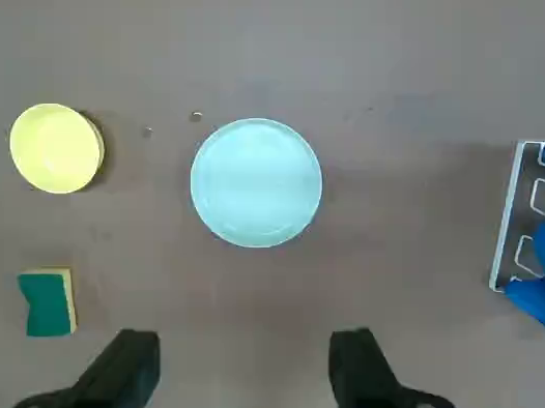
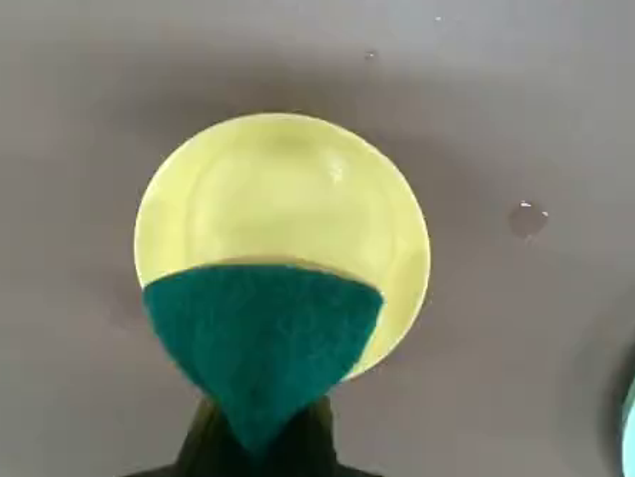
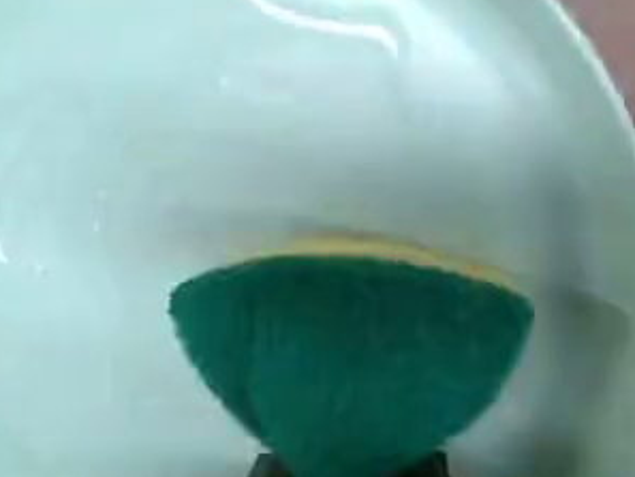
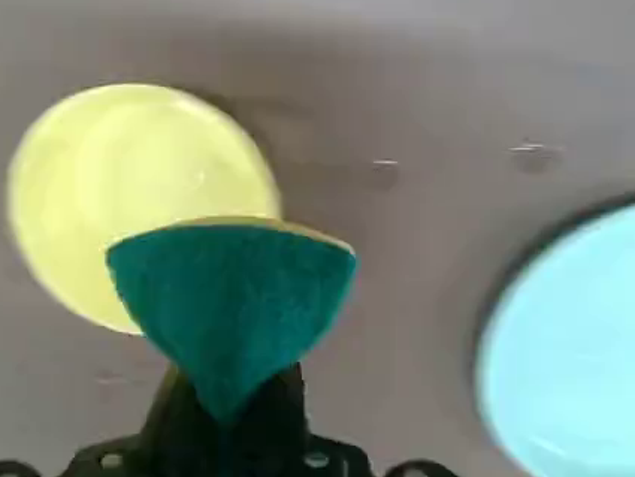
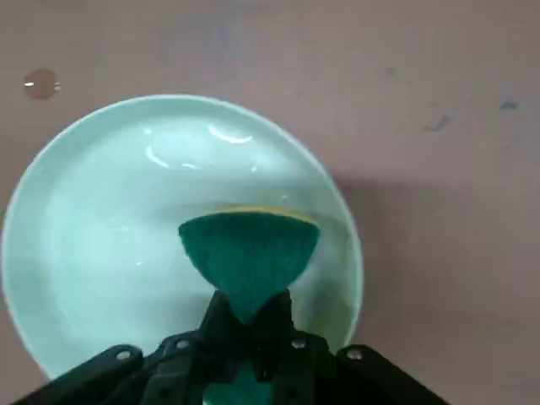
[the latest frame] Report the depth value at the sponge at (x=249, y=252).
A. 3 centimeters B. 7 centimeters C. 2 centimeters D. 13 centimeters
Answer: D
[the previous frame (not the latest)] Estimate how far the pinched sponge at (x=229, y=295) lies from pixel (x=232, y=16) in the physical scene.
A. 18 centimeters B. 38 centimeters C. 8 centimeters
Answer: A
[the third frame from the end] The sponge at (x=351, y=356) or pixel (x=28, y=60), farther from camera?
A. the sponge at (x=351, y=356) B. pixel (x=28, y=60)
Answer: B
